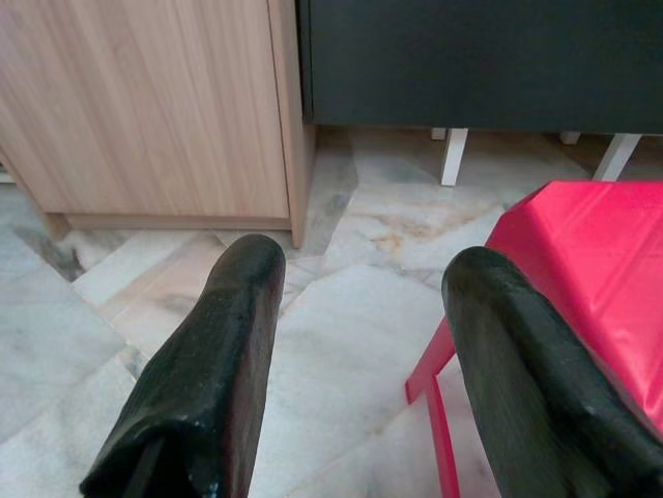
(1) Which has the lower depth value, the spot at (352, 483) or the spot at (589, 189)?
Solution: The spot at (589, 189).
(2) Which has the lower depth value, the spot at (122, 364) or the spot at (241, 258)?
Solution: The spot at (241, 258).
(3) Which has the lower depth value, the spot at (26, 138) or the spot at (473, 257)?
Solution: The spot at (473, 257).
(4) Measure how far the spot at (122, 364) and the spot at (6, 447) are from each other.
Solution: 18.9 centimeters.
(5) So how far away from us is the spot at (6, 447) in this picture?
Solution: 64.2 centimeters.
